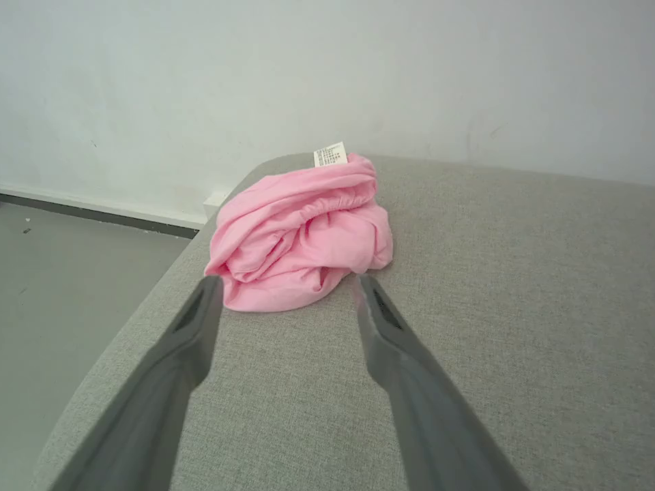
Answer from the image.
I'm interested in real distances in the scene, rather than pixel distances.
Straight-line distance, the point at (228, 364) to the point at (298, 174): 6.1 inches.
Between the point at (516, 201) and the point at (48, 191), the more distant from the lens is the point at (48, 191).
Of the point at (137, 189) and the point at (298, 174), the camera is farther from the point at (137, 189).
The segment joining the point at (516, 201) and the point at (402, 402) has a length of 13.5 inches.
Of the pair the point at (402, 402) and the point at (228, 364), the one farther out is the point at (228, 364).
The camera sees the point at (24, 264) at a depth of 34.5 inches.
